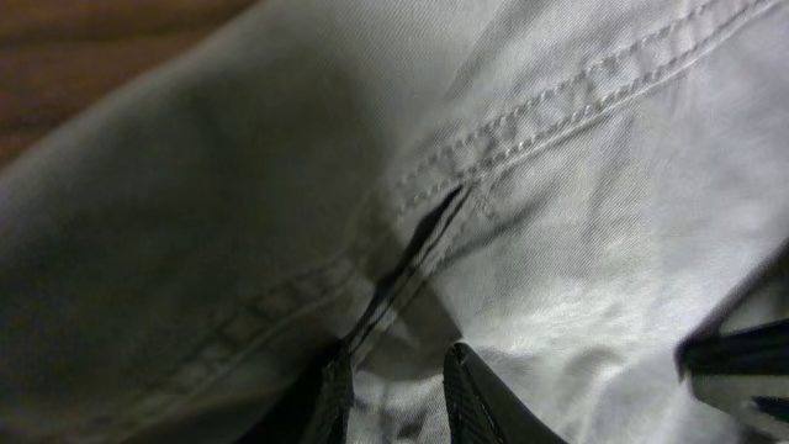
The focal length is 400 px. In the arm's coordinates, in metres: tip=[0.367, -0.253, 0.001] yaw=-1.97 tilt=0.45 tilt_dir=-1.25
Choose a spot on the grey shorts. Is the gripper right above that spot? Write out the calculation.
Grey shorts: pixel (580, 185)
Going straight down, the gripper lands at: (385, 352)
Error right in the picture ≈ 0.055 m
Error up in the picture ≈ 0.042 m
Picture right, in the arm's axes = (cos(yaw), sin(yaw)) = (cos(-1.97), sin(-1.97)) = (-0.389, -0.921)
Picture up, in the arm's axes = (-sin(yaw), cos(yaw)) = (0.921, -0.389)
Move = error right · picture right + error up · picture up = 0.055 · (-0.389, -0.921) + 0.042 · (0.921, -0.389) = (0.017, -0.067) m
New position = tip + move = (0.367, -0.253) + (0.017, -0.067) = (0.384, -0.320) m
Distance to move = √(0.017² + (-0.067)²) = 0.069 m
Lined up (within 0.02 m)? 0.069 ≥ 0.02, so no
